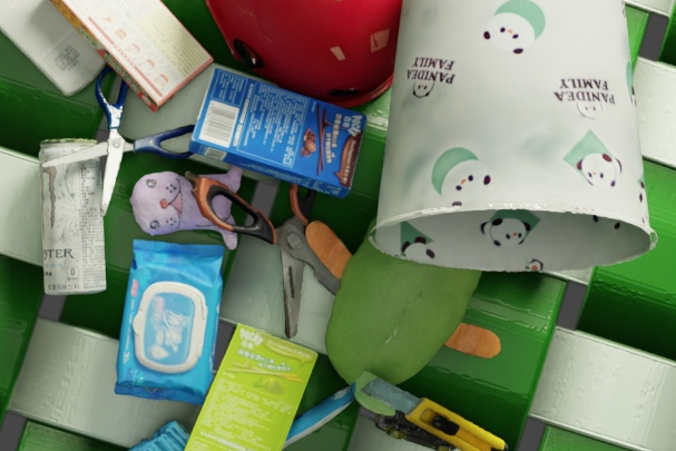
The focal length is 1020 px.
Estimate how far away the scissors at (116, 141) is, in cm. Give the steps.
Edge pixels: (111, 69), (42, 166)
Physical size parallel to the image plane: about 11.3 cm
Size in pixels = sqrt((111 - 42)^2 + (166 - 69)^2) = 119 px
Depth = focal length * physical size / size in pixels = 1020 * 11.3 / 119 = 96.9 cm
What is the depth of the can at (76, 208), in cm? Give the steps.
Edge pixels: (71, 138), (73, 294)
Physical size parallel to the image plane: about 14.9 cm
Size in pixels = sqrt((73 - 71)^2 + (294 - 138)^2) = 156 px
Depth = focal length * physical size / size in pixels = 1020 * 14.9 / 156 = 97.4 cm
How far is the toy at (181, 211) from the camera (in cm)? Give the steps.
Edge pixels: (131, 205), (232, 205)
Physical size parallel to the image plane: about 9.8 cm
Size in pixels = 232 - 131 = 101 px
Depth = focal length * physical size / size in pixels = 1020 * 9.8 / 101 = 99.0 cm
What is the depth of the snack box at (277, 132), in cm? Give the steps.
Edge pixels: (200, 109), (358, 157)
Physical size parallel to the image plane: about 15.8 cm
Size in pixels = sqrt((358 - 200)^2 + (157 - 109)^2) = 165 px
Depth = focal length * physical size / size in pixels = 1020 * 15.8 / 165 = 97.7 cm
